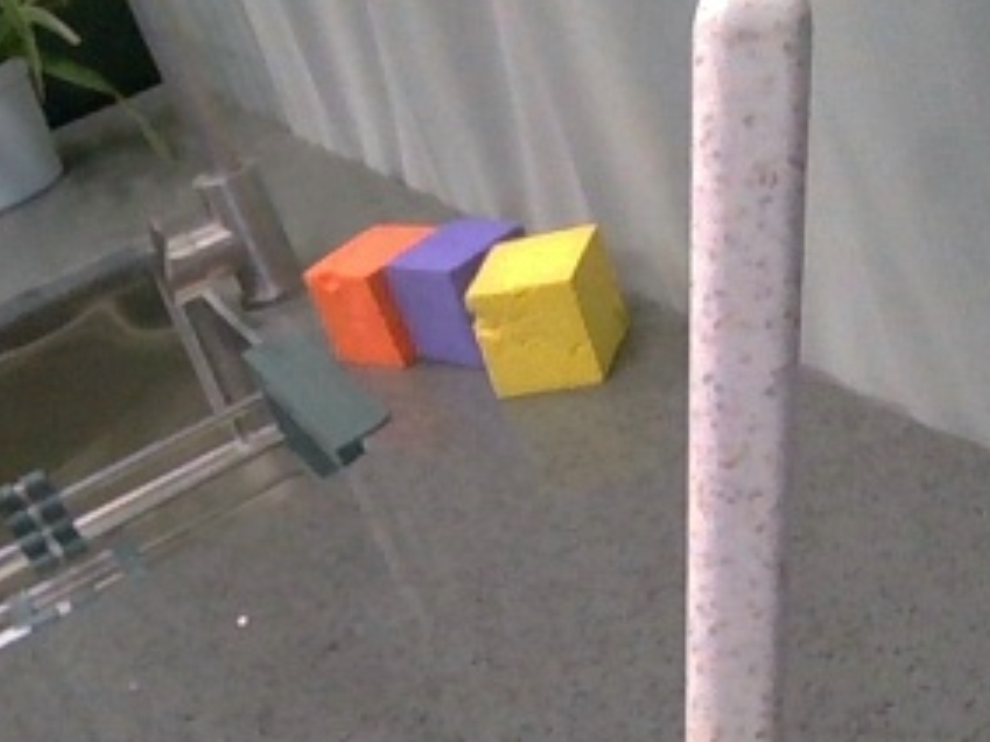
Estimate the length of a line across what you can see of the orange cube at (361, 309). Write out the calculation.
Physical span ≈ 7.8 cm
Endpoints: (354, 363), (372, 227)
Span in the image = √((372 − 354)² + (363 − 227)²) = 137 px
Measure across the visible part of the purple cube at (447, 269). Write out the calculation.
Physical span ≈ 7.3 cm
Endpoints: (424, 354), (461, 223)
Span in the image = √((461 − 424)² + (354 − 223)²) = 136 px
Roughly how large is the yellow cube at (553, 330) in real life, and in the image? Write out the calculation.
Physical span ≈ 8.0 cm
Endpoints: (528, 238), (569, 387)
Span in the image = √((569 − 528)² + (387 − 238)²) = 155 px
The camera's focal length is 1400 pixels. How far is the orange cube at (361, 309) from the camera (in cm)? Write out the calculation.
Distance from the camera = focal length × physical span / span in the image = 1400 × 7.8 / 137 = 79.7 cm
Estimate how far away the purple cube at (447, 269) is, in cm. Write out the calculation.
Distance from the camera = focal length × physical span / span in the image = 1400 × 7.3 / 136 = 75.1 cm
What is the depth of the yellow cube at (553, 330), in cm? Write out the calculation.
Distance from the camera = focal length × physical span / span in the image = 1400 × 8.0 / 155 = 72.3 cm
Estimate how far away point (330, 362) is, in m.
0.796
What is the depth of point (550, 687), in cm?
51.2
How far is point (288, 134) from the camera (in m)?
1.262
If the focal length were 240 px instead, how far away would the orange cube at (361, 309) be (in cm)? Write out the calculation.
Distance from the camera = focal length × physical span / span in the image = 240 × 7.8 / 137 = 13.7 cm
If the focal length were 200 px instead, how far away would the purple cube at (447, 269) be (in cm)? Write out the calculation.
Distance from the camera = focal length × physical span / span in the image = 200 × 7.3 / 136 = 10.7 cm
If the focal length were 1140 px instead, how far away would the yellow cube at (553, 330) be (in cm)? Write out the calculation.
Distance from the camera = focal length × physical span / span in the image = 1140 × 8.0 / 155 = 58.8 cm
